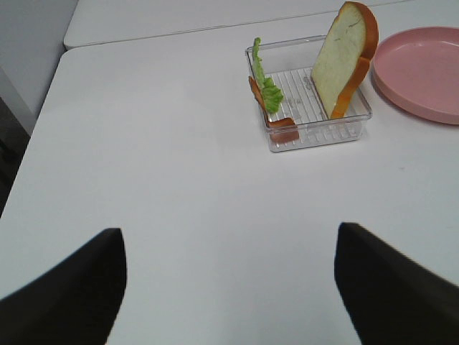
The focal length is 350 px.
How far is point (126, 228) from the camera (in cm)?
41.9
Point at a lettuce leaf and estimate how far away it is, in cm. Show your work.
Position in the image: (271, 93)
Edge pixels: (253, 45), (277, 111)
Span in pixels = sqrt((277 - 253)**2 + (111 - 45)**2) = 70 px
Actual span ~ 10.0 cm
Depth = focal length * actual span / span in pixels = 350 * 10.0 / 70 = 50.0 cm
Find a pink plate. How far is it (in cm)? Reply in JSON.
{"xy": [417, 61], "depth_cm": 56.5}
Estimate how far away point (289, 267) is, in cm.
37.2
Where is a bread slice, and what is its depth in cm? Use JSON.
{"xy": [341, 66], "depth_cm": 46.9}
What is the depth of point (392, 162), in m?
0.450
